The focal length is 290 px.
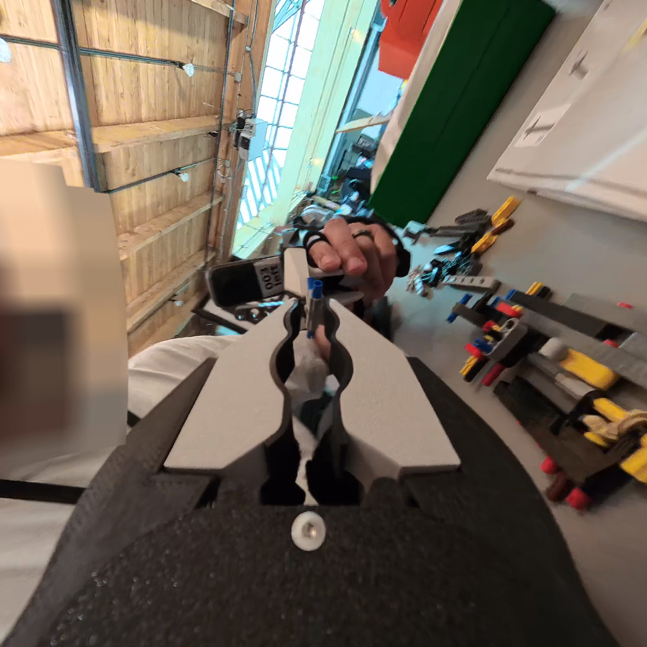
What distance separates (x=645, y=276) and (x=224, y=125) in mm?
5716

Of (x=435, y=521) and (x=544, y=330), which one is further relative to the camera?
(x=544, y=330)

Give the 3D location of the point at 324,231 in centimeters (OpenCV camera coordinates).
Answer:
(0.0, -7.6, 24.4)

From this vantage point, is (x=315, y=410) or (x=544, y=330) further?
(x=315, y=410)

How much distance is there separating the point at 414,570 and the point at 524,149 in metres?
0.34

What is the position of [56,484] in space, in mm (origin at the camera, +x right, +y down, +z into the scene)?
(-264, 160, 273)

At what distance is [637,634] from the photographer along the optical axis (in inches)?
3.27

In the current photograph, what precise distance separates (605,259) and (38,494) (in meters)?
0.47

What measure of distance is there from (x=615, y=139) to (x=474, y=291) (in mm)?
122

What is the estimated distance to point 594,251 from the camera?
0.16 metres

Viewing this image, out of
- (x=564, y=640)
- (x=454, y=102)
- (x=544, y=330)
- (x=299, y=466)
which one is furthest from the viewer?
(x=454, y=102)

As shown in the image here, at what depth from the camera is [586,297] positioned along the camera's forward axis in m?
0.14

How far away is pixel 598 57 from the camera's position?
0.739ft

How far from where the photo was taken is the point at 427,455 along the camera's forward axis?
0.215 ft

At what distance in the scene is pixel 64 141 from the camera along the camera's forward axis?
243.5 cm

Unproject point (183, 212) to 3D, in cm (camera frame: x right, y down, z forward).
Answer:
(-224.6, -176.1, 462.1)

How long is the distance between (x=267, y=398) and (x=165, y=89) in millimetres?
4813

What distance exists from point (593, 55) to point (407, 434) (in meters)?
0.34

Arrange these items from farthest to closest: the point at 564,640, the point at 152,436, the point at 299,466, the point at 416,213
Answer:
the point at 416,213 > the point at 299,466 > the point at 152,436 > the point at 564,640

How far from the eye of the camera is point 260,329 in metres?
0.11

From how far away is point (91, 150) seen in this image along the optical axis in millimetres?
2415

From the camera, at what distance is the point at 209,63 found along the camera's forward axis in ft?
13.27

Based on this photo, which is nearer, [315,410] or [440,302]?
[440,302]
